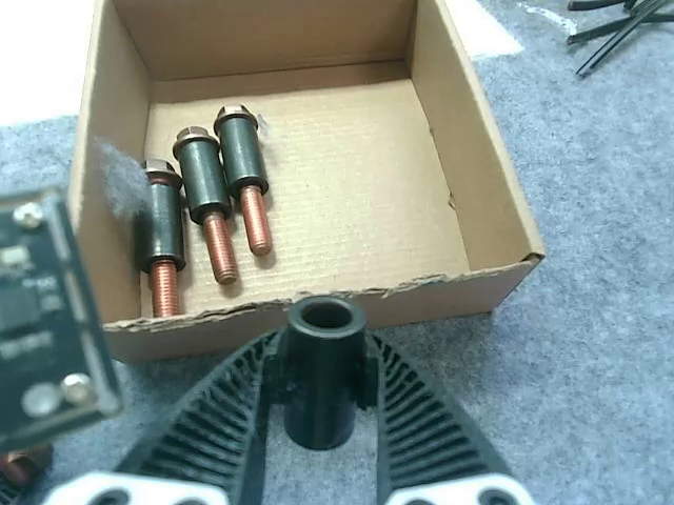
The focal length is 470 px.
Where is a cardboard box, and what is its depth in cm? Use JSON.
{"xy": [398, 213], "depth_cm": 22.0}
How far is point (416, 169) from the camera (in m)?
0.23
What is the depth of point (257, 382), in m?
0.10
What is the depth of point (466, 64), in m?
0.20
